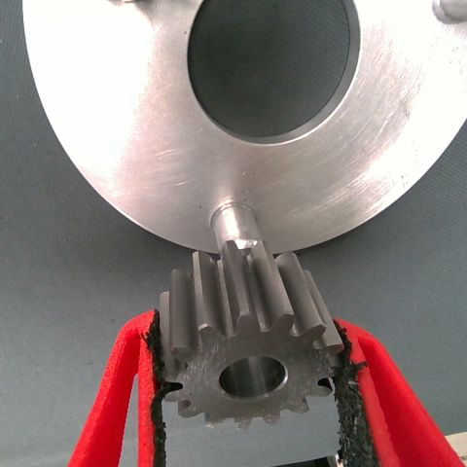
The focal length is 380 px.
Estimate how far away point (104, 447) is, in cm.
6.4
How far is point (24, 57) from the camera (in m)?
0.106
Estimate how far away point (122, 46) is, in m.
0.101
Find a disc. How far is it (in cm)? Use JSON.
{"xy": [129, 121], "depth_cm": 11.1}
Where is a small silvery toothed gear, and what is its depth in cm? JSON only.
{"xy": [251, 341], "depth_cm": 7.5}
